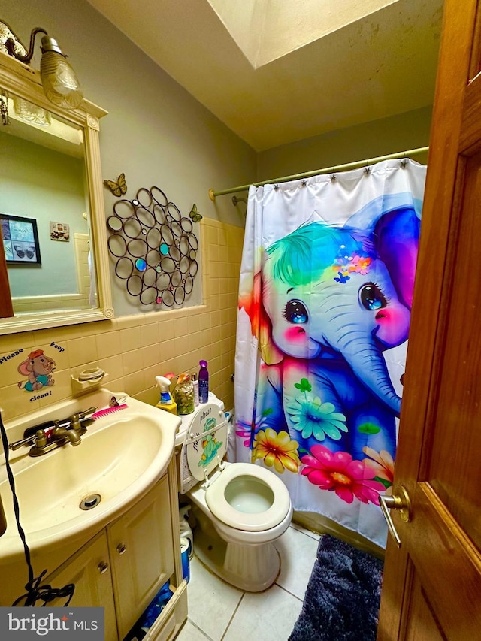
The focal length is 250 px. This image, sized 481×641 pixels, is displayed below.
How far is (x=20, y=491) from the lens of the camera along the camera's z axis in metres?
0.69

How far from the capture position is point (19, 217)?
0.84 metres

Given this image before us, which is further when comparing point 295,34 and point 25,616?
point 295,34

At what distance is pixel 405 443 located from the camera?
553mm

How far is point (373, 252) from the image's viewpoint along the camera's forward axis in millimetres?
1163

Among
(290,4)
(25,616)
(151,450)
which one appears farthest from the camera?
(290,4)

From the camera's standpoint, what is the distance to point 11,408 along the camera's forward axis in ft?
2.69

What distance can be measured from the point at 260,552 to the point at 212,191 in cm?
194

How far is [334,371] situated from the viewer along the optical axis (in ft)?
4.32

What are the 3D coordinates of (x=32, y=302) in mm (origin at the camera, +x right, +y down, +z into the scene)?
(-722, -63, 870)

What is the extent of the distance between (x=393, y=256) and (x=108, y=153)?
1.30 metres

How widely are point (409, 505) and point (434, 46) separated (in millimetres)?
1761

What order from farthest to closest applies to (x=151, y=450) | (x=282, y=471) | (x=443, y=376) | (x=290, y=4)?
(x=282, y=471), (x=290, y=4), (x=151, y=450), (x=443, y=376)

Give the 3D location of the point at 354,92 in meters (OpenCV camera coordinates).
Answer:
(0.62, -1.24, 1.36)

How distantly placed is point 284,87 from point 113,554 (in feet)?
6.83

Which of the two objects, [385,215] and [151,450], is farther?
[385,215]

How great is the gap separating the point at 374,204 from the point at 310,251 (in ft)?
1.13

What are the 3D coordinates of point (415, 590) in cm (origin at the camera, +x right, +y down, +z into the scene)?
(35, 54, 50)

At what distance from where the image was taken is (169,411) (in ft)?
3.74

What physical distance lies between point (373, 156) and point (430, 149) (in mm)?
1411

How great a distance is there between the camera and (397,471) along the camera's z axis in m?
0.60

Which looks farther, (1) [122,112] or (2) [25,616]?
(1) [122,112]

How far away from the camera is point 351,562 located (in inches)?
49.9
